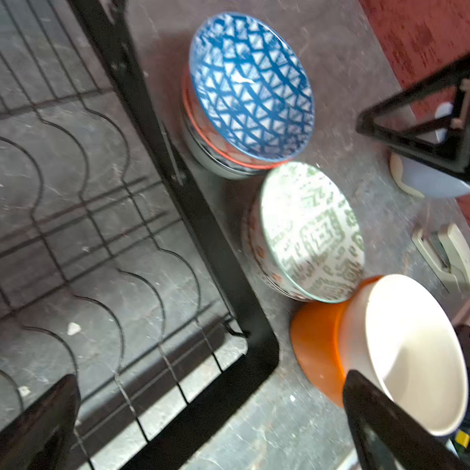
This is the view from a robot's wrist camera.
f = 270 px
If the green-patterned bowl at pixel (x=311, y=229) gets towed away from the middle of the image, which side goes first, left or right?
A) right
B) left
A) right
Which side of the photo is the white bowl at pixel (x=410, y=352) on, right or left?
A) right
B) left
A) right
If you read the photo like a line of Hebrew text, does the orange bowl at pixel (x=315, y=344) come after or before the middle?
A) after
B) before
B) before
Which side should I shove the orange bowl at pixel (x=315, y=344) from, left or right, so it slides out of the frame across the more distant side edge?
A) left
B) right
B) right
